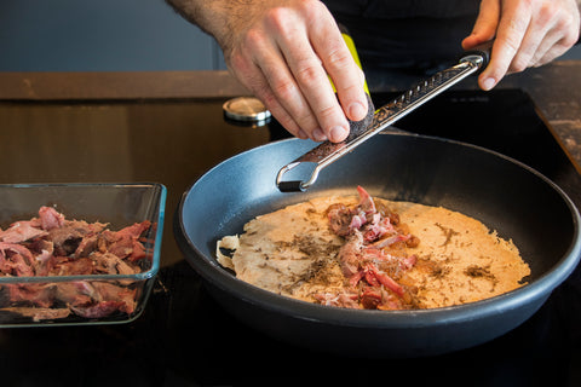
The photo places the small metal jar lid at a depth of seventy-nine centimetres.
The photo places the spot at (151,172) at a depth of seventy-one centimetres.
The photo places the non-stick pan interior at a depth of sixty-nine centimetres.
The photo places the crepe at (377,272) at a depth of fifty-six centimetres.
